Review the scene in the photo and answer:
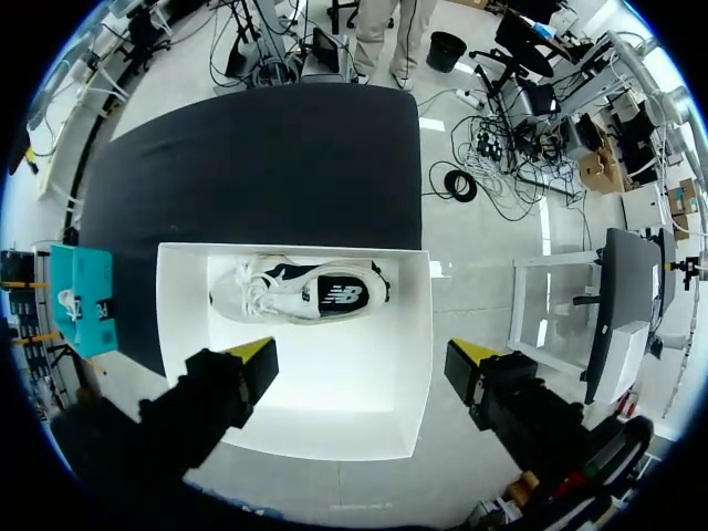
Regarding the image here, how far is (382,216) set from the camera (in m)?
0.403

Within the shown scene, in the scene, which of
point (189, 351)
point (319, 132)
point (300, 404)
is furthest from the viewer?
point (319, 132)

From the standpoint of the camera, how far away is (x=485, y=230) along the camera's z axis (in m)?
1.206

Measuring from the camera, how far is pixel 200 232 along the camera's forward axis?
1.260 feet

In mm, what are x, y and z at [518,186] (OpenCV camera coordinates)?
(1023, -470, 1224)

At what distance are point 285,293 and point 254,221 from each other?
174mm

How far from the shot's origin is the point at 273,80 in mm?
1007

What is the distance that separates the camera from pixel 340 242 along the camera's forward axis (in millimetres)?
397

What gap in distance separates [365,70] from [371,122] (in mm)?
1176

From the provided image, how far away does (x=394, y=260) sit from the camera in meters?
0.393

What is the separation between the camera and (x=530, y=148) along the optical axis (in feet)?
3.705

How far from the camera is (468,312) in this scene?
1.175 metres

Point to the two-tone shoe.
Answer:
(300, 293)

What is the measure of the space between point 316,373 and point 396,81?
65.34 inches

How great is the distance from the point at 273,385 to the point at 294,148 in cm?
45.7

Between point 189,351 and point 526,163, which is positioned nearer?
point 189,351

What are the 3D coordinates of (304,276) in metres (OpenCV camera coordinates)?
(-0.075, 0.024, 0.300)

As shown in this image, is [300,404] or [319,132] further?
[319,132]
